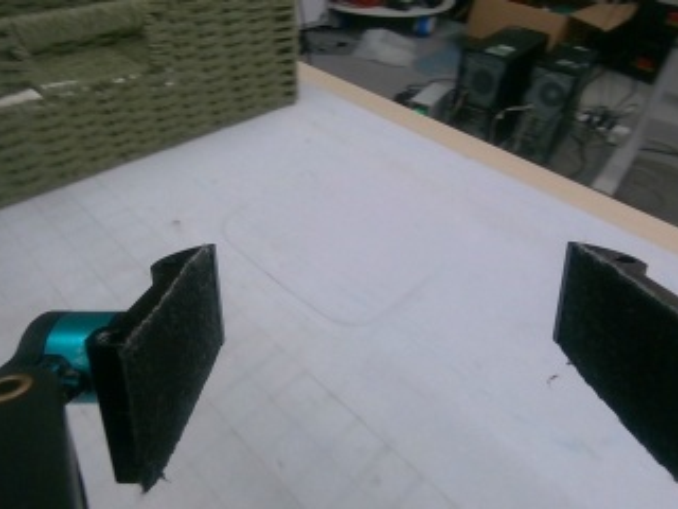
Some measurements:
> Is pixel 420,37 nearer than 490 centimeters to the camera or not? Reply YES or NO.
YES
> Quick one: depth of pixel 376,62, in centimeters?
242
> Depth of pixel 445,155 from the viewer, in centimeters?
43
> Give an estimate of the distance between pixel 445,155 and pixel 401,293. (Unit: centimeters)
18
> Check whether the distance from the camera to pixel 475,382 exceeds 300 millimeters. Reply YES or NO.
NO
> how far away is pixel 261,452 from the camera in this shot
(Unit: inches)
9
